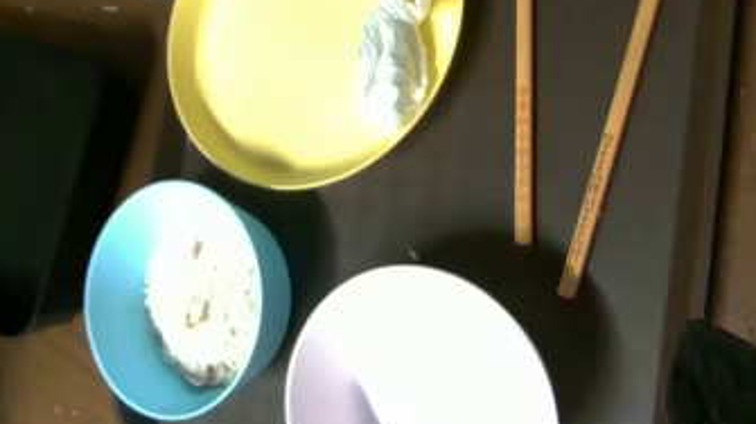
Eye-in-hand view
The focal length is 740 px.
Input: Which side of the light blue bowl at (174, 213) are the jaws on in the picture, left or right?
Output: right
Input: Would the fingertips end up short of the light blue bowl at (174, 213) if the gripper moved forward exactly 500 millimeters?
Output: no
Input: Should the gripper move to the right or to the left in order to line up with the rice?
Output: left
